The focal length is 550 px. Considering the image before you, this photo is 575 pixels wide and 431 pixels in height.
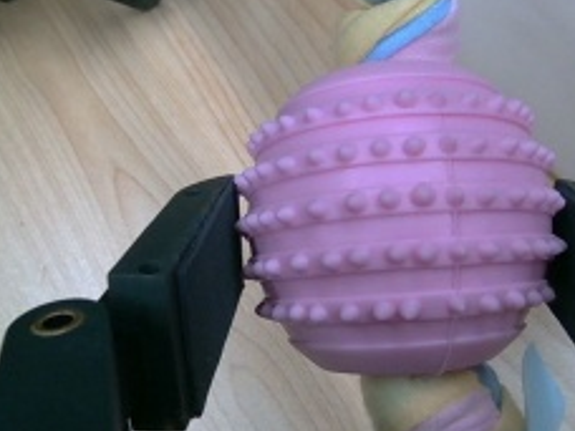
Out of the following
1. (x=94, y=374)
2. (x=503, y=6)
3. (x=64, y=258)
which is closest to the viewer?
(x=94, y=374)

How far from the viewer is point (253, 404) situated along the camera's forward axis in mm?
202

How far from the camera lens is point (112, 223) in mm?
233

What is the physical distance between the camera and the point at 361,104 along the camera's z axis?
8.2 centimetres

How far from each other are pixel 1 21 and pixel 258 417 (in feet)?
0.723

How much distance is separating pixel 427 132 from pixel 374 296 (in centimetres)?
2.5

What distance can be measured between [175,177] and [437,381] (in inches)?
6.74

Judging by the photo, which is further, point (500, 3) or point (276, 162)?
point (500, 3)

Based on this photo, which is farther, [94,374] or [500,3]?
[500,3]

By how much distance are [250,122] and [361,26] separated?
0.149 m

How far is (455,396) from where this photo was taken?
0.084m

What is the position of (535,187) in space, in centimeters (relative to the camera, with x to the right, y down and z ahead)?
(3.9, -0.4, 8.2)

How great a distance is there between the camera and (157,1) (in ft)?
0.853

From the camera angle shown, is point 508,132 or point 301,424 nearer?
point 508,132

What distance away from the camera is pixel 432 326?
3.06 inches

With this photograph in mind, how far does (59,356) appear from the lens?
6.5 cm

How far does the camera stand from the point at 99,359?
0.064 meters

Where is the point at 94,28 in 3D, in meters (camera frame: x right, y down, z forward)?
(-0.090, -0.088, 0.267)

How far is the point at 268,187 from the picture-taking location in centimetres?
9.0

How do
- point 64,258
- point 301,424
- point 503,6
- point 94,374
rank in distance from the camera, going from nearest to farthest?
1. point 94,374
2. point 503,6
3. point 301,424
4. point 64,258

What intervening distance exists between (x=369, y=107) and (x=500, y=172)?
0.023m

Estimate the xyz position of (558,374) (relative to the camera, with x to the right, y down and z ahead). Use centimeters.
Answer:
(9.9, 5.8, 19.1)

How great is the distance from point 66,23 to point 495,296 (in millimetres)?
256
